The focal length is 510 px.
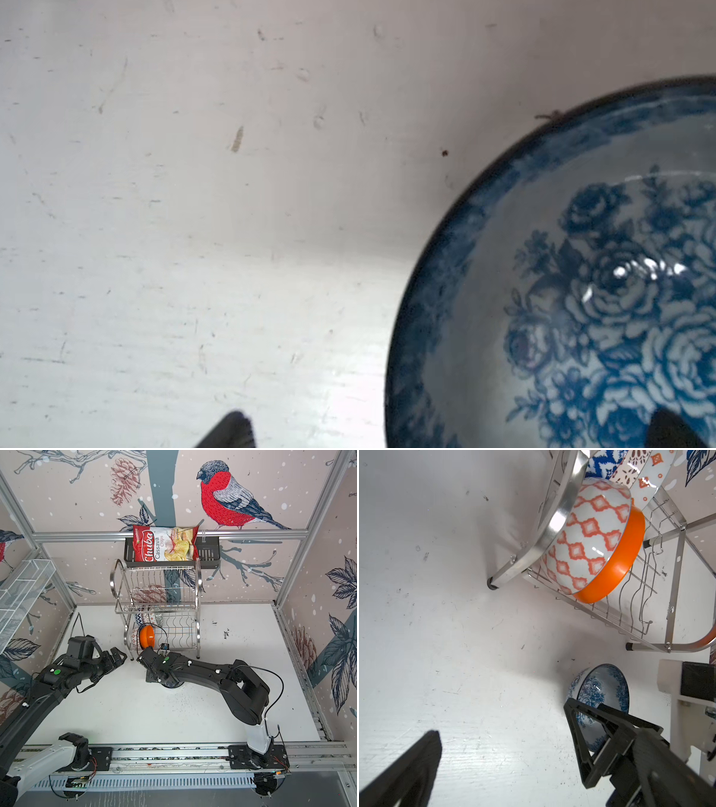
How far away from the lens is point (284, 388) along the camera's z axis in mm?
181

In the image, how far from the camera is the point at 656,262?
0.124 metres

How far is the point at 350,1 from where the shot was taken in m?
0.150

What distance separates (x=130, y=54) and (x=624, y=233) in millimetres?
163

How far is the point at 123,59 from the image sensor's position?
0.181 m

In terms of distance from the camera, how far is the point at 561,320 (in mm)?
134

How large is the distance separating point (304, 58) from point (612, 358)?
120 millimetres

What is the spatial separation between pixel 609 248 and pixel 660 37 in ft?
0.182

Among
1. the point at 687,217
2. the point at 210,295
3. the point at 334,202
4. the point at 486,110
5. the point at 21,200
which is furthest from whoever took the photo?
the point at 21,200

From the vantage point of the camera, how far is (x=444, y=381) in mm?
117

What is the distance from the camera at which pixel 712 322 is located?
0.121 metres

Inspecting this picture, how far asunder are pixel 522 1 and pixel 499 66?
0.060 ft

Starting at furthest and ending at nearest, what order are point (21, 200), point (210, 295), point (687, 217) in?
1. point (21, 200)
2. point (210, 295)
3. point (687, 217)

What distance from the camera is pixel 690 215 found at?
0.376 feet

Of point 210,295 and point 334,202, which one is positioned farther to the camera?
point 210,295

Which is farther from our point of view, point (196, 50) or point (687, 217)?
point (196, 50)

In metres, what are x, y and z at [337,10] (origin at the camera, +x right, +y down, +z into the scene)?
(-0.006, -0.061, 0.152)

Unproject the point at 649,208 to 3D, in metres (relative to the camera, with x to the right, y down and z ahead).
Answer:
(0.073, -0.003, 0.118)

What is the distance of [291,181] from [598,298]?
9.7cm

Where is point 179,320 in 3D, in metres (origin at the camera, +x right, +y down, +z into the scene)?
(-0.057, 0.028, 0.191)

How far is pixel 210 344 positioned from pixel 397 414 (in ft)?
0.325

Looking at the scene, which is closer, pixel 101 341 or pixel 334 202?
pixel 334 202

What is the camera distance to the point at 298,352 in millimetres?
177
